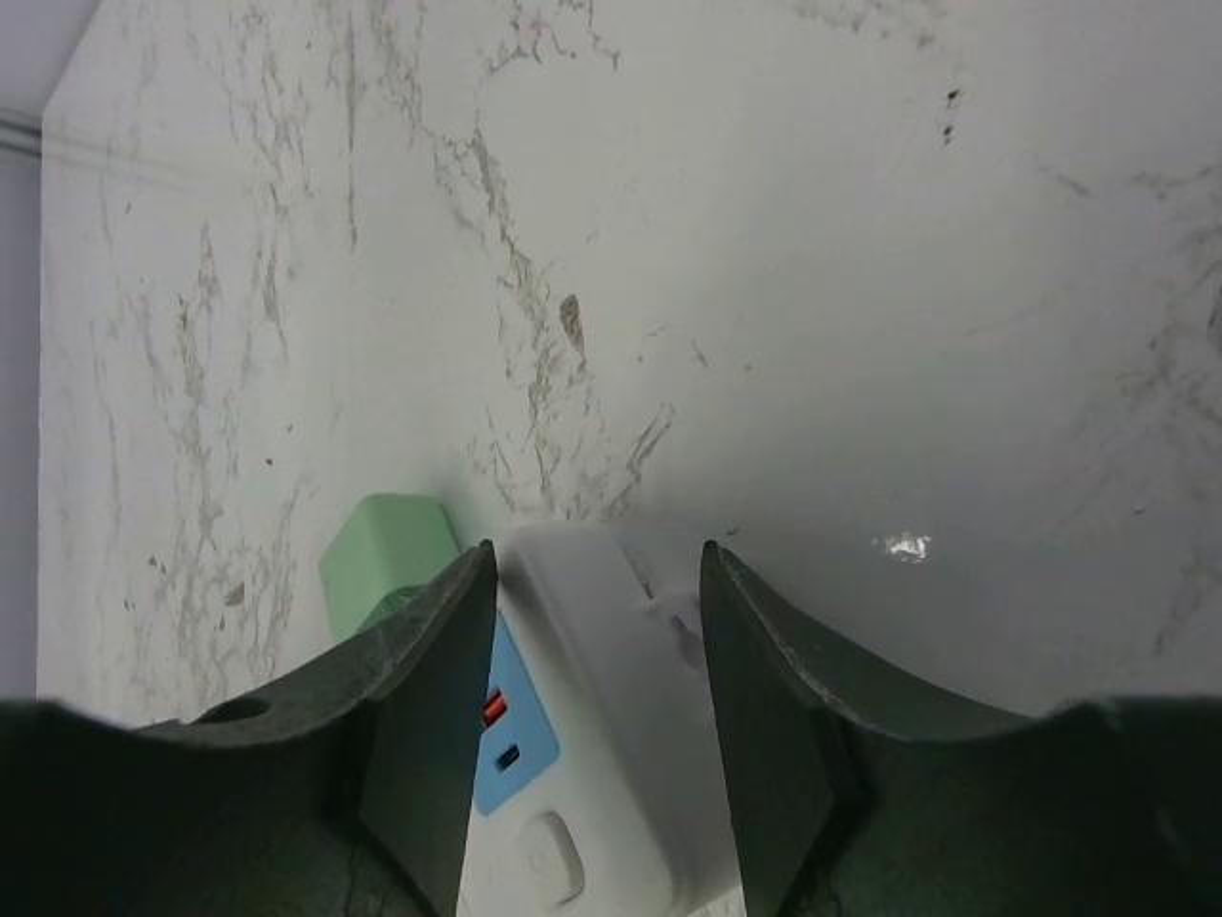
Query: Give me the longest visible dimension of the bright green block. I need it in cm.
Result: Roughly 4.3 cm
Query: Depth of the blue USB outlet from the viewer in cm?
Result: Roughly 14.6 cm
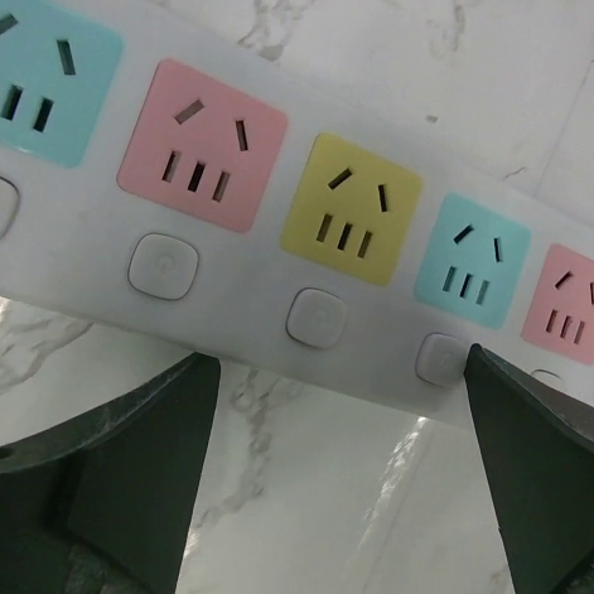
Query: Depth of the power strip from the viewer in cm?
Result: Roughly 13.1 cm
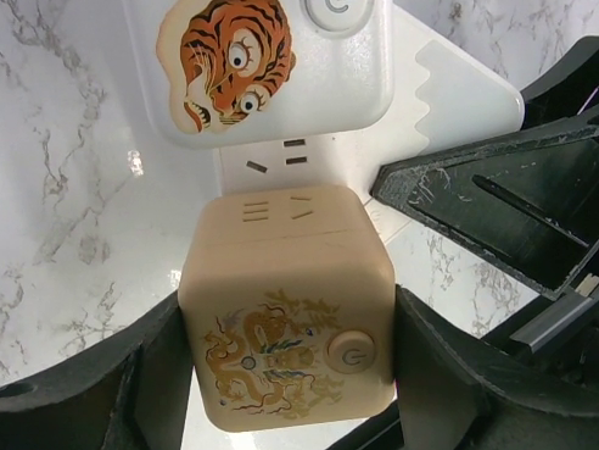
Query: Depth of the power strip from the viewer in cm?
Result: Roughly 16.9 cm
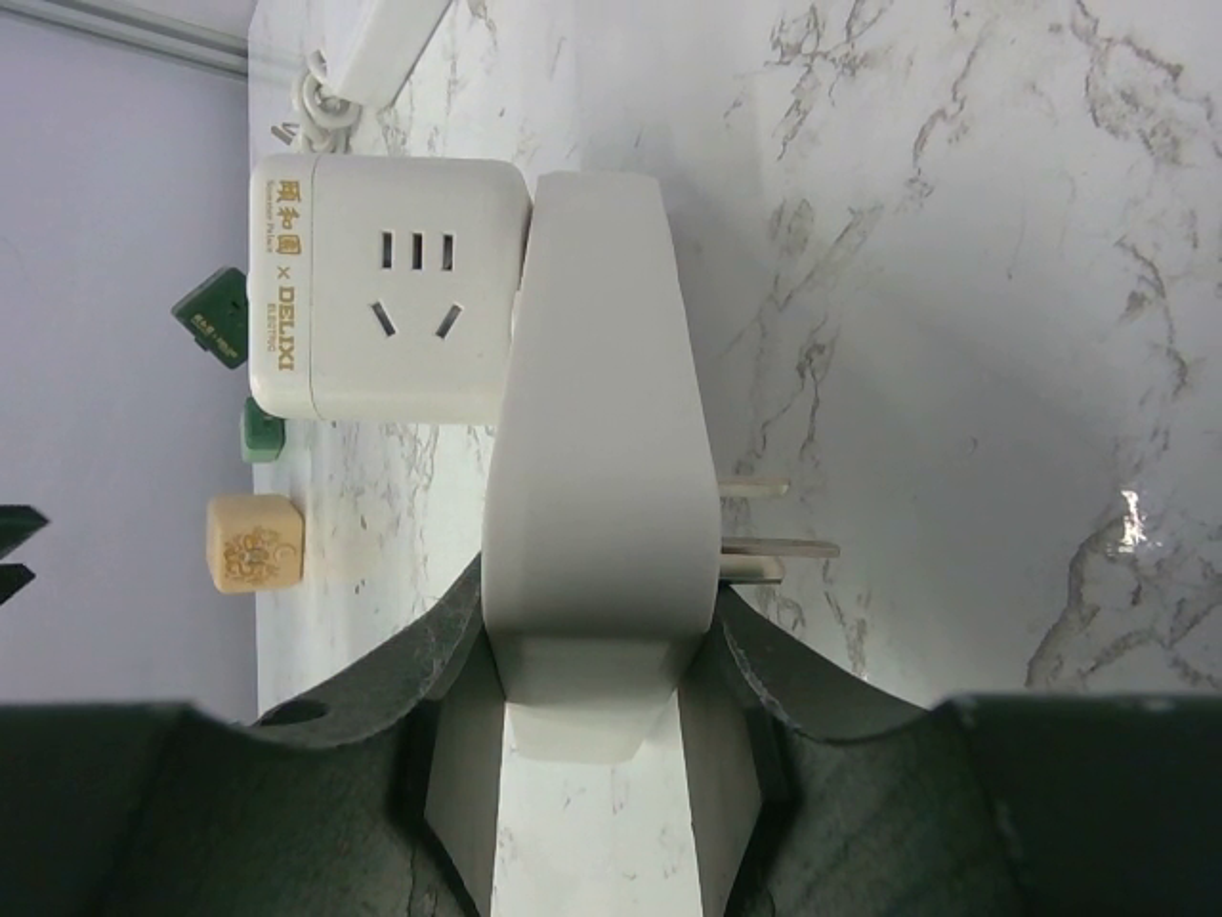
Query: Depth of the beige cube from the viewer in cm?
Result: Roughly 51.7 cm
